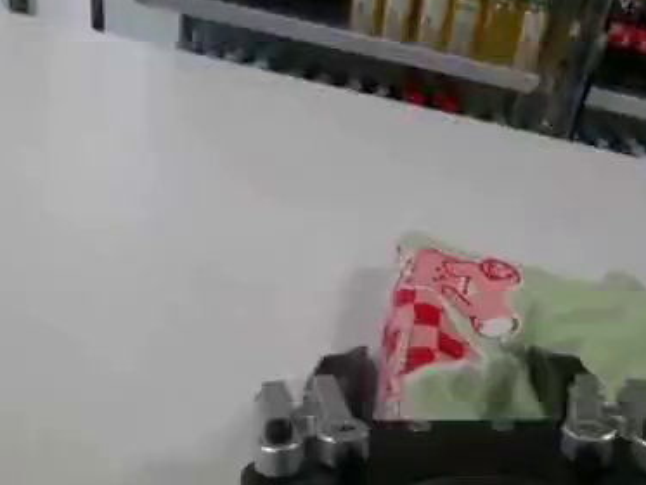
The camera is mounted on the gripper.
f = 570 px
Can you tell how far the surface at column 40, row 0 is from the camera? approximately 196.7 cm
I'm trying to figure out if the surface at column 155, row 123 or the surface at column 477, row 246 is closer to the camera. Which? the surface at column 477, row 246
What's the distance from my viewpoint to the surface at column 624, row 252? approximately 35.7 cm
Pick the farther one: the surface at column 156, row 343 or the surface at column 127, row 54. the surface at column 127, row 54
Camera distance of the surface at column 134, row 335? approximately 23.5 cm
The surface at column 134, row 335 from the surface at column 624, row 252, distance? approximately 30.1 cm
Give me the direct distance from the surface at column 155, row 123 to the surface at column 156, row 343. approximately 23.4 cm
